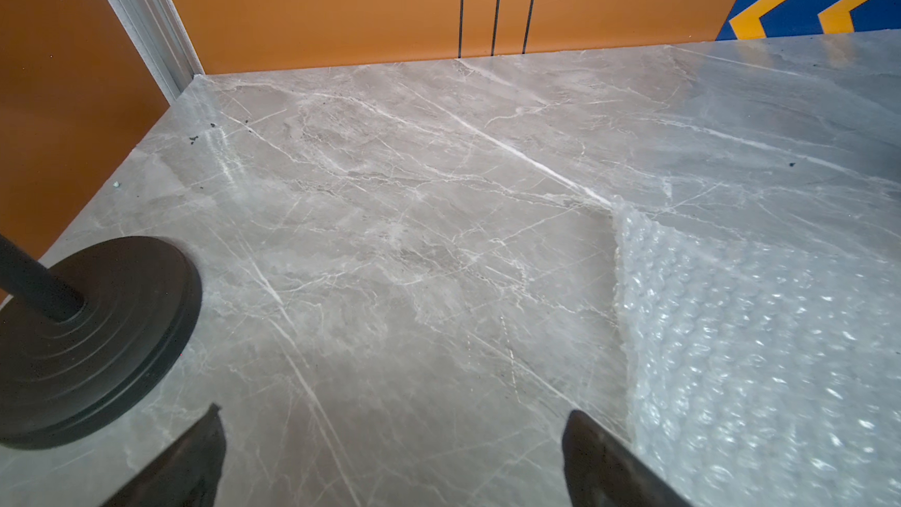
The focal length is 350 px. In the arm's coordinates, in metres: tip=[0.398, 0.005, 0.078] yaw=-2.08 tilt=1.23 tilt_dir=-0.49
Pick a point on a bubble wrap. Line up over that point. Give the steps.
Bubble wrap: pixel (771, 359)
Where the gripper would land: (411, 480)
Error right in the image ≈ 0.164 m
Error up in the image ≈ 0.039 m
Image right, in the arm's axes = (cos(yaw), sin(yaw)) = (cos(-2.08), sin(-2.08)) = (-0.487, -0.873)
Image up, in the arm's axes = (-sin(yaw), cos(yaw)) = (0.873, -0.487)
Move = error right × image right + error up × image up = 0.164 × (-0.487, -0.873) + 0.039 × (0.873, -0.487) = (-0.046, -0.162) m
Target = tip + move = (0.398, 0.005) + (-0.046, -0.162) = (0.352, -0.157) m
Distance to move = √((-0.046)² + (-0.162)²) = 0.168 m
Lined up before moving (within 0.02 m)? 0.168 ≥ 0.02, so no
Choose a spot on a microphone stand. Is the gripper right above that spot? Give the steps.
Microphone stand: pixel (76, 336)
Where the gripper would land: (411, 480)
Error right in the image ≈ -0.166 m
Error up in the image ≈ 0.057 m
Image right, in the arm's axes = (cos(yaw), sin(yaw)) = (cos(-2.08), sin(-2.08)) = (-0.487, -0.873)
Image up, in the arm's axes = (-sin(yaw), cos(yaw)) = (0.873, -0.487)
Move = error right × image right + error up × image up = -0.166 × (-0.487, -0.873) + 0.057 × (0.873, -0.487) = (0.131, 0.117) m
Target = tip + move = (0.398, 0.005) + (0.131, 0.117) = (0.529, 0.122) m
Distance to move = √(0.131² + 0.117²) = 0.176 m
Lined up (within 0.02 m)? 0.176 ≥ 0.02, so no
